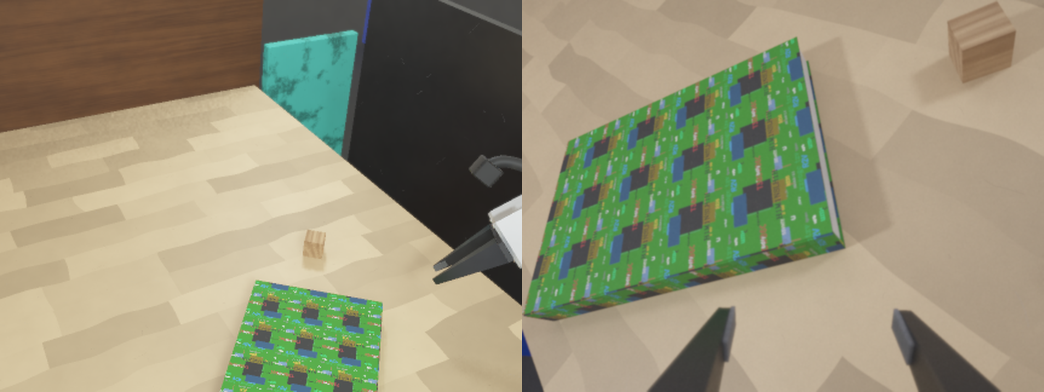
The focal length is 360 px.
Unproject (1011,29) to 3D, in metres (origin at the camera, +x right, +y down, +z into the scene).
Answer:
(0.128, -0.093, 0.201)

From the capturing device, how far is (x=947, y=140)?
21.8cm

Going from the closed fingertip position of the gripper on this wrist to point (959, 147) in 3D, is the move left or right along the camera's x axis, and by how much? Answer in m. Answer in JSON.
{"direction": "right", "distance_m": 0.094}

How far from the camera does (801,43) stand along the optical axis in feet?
1.030

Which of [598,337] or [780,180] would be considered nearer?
[780,180]

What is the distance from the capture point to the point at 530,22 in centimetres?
64.8

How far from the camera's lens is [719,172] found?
250mm

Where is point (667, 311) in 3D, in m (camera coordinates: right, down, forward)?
(-0.080, 0.080, 0.249)

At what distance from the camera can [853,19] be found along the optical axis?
0.984 feet

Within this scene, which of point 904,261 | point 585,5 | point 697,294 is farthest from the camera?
point 585,5

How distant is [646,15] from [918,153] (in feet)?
1.348

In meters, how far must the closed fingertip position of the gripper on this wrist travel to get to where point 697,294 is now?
0.145

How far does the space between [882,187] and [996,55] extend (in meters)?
0.102

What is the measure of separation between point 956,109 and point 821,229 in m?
0.117

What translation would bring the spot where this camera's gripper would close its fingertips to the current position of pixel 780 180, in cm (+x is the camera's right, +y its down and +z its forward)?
(-1.2, -5.0, 10.4)

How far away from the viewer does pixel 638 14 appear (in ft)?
1.563

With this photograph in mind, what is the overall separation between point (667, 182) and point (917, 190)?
0.175 metres

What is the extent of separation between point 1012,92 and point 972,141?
40mm

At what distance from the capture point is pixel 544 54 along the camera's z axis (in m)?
0.553

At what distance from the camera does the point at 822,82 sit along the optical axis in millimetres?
283

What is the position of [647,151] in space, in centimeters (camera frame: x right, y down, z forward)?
(-11.1, -3.6, 29.4)

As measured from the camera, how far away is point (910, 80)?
0.249m

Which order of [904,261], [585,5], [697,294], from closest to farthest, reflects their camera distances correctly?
[904,261] < [697,294] < [585,5]

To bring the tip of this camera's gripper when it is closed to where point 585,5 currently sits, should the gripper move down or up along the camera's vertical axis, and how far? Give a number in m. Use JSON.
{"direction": "up", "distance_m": 0.344}

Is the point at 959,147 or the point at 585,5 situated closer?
the point at 959,147

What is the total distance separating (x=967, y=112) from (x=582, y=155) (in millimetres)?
319
